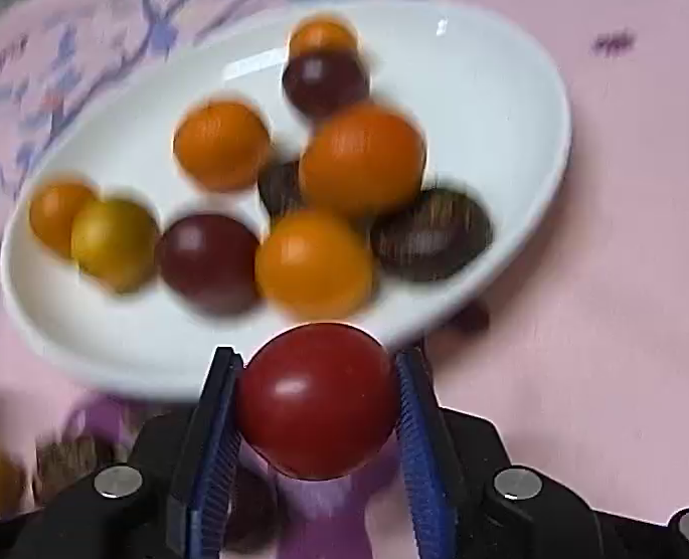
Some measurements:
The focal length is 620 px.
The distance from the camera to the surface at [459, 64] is 288 mm.
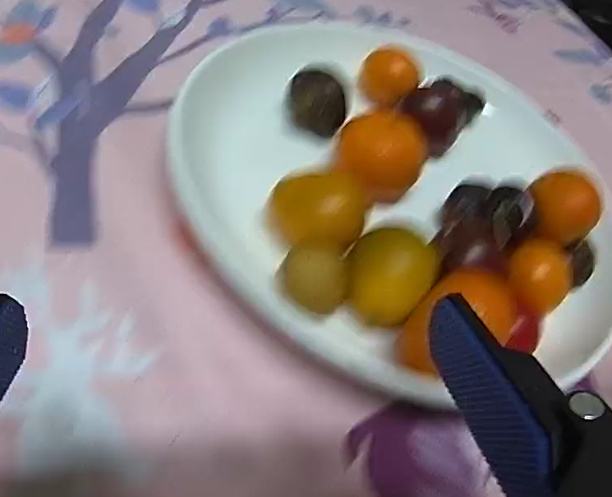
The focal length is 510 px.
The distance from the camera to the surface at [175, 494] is 154 mm.
